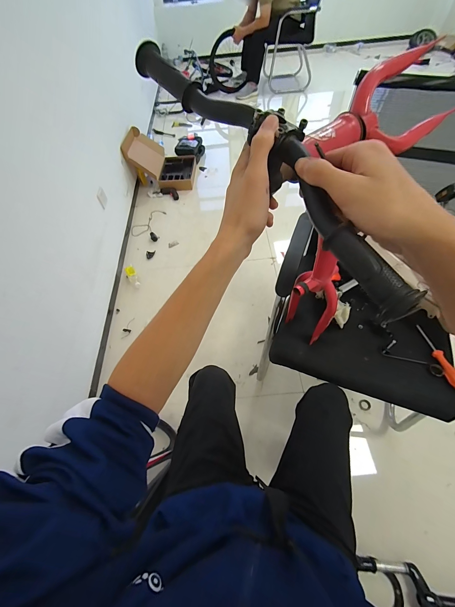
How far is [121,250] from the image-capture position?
1.591 meters

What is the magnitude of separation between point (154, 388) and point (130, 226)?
1694mm

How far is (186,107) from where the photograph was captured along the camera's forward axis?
303mm

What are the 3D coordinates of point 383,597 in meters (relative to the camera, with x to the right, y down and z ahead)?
(0.459, 0.864, 0.755)

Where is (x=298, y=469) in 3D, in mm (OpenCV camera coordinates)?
(157, 367, 567)

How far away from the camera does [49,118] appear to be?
1.311 m

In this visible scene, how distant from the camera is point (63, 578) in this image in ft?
0.586

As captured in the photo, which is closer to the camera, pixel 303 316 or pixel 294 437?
pixel 294 437

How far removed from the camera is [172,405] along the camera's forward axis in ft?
3.517

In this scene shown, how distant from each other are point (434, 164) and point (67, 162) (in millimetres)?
1360

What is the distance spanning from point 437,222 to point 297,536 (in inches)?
20.35

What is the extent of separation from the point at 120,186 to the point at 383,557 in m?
2.113

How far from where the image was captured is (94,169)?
137.6 cm

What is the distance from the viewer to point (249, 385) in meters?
1.134

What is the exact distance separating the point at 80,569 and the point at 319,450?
0.515 m

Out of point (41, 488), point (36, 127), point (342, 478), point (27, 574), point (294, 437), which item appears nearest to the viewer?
point (27, 574)

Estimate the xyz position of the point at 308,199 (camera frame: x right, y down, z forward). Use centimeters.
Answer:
(7.7, -9.8, 24.4)

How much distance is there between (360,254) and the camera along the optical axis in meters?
0.209

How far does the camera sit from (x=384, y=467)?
0.958m

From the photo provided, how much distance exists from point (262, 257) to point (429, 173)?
0.859 m

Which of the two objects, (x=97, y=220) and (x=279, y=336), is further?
(x=97, y=220)

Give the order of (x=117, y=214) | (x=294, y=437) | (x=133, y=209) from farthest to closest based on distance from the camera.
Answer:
(x=133, y=209)
(x=117, y=214)
(x=294, y=437)

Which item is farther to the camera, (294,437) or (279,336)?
(279,336)
